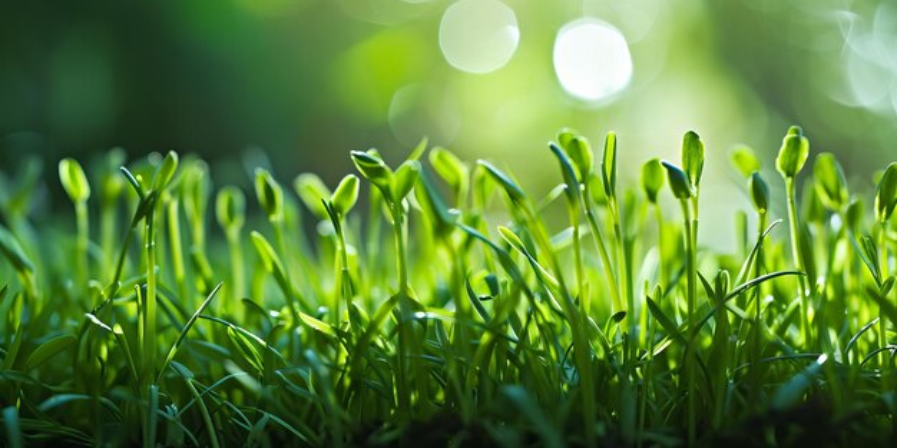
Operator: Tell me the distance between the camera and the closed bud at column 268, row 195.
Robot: Approx. 9.7 in.
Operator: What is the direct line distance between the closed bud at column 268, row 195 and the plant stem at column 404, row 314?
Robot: Approx. 1.9 in.
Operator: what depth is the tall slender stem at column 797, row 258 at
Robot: Approx. 9.5 in.
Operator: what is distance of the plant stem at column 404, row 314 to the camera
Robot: Approx. 8.4 in.
